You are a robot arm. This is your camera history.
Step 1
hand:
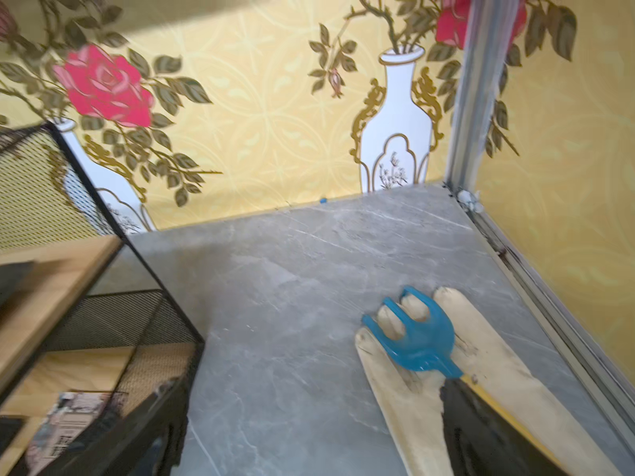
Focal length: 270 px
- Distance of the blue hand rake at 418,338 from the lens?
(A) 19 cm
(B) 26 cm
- B
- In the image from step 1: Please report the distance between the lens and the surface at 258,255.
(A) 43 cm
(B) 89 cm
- A
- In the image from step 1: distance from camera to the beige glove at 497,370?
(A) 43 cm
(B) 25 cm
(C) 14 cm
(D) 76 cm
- B
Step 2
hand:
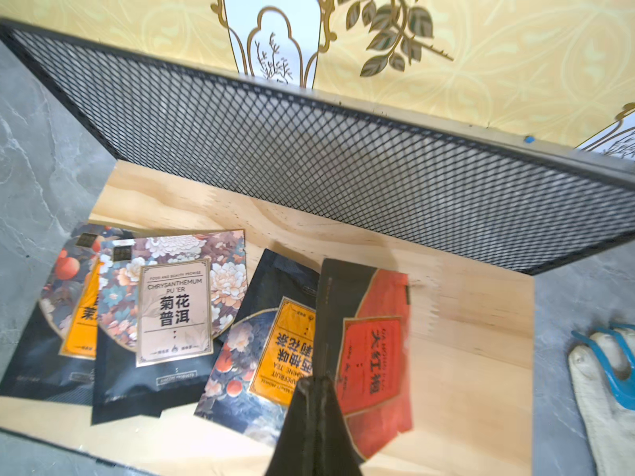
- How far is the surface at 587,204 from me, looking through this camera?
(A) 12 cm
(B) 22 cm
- A
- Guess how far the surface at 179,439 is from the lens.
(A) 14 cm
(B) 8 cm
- A
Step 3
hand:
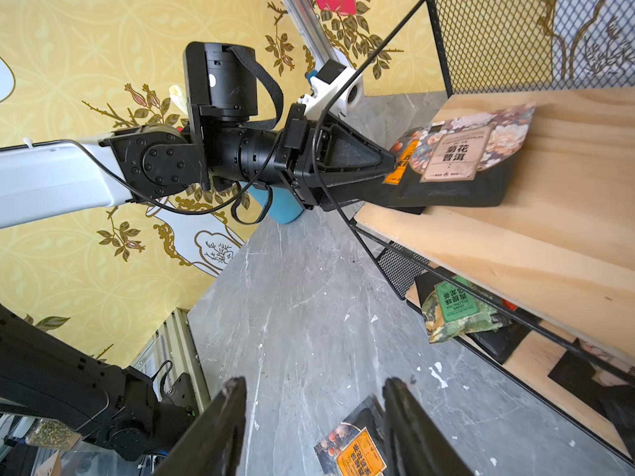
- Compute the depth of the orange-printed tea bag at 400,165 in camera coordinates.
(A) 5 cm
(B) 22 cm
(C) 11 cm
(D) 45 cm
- B
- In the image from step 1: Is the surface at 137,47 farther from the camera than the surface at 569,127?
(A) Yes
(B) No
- A
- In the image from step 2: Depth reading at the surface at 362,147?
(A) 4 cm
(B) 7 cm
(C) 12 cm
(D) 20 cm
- C
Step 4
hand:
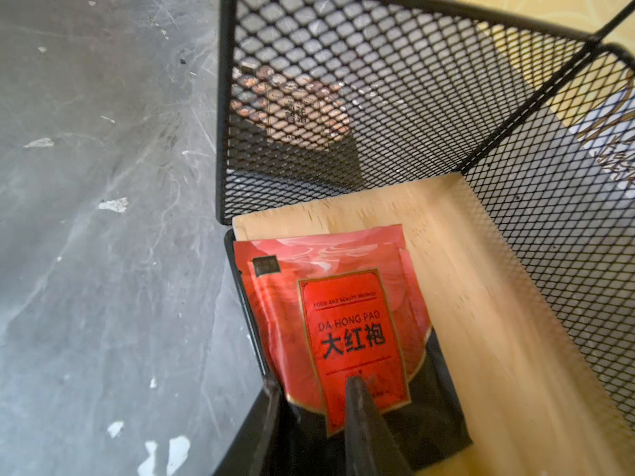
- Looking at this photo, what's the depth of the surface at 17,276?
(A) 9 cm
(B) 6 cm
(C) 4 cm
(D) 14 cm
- A
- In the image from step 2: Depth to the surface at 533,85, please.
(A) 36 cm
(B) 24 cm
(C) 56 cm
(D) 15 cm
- A
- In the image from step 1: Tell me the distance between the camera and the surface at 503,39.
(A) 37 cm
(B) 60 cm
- A
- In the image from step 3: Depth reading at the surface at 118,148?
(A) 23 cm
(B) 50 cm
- A
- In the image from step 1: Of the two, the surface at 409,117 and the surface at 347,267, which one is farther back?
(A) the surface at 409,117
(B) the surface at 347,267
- A
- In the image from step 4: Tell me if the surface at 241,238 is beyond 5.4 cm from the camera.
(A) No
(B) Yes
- B
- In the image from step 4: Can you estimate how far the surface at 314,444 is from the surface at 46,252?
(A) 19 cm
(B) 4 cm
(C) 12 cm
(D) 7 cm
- C
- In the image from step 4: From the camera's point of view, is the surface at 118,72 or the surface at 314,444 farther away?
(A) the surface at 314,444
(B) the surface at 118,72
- B
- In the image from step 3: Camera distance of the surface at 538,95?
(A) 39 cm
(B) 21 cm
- B
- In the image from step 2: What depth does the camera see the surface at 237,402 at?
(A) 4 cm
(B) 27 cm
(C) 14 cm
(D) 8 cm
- C
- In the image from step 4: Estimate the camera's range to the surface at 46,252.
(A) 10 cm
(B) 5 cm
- A
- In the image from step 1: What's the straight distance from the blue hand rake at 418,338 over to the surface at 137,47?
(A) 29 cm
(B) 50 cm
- B
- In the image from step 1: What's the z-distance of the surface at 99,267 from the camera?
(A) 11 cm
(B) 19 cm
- B
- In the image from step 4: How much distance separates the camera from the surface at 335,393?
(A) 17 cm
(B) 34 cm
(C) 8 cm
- C
